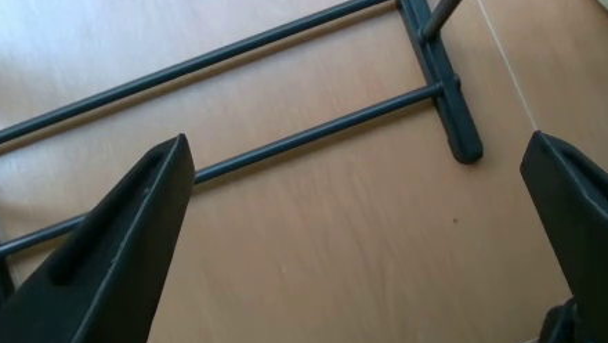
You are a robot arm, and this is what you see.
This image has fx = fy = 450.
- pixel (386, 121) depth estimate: 0.684 m
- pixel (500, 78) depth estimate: 0.680 m
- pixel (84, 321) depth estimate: 0.120 m
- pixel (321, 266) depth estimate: 0.682 m
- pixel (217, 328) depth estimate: 0.686 m
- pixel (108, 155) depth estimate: 0.704 m
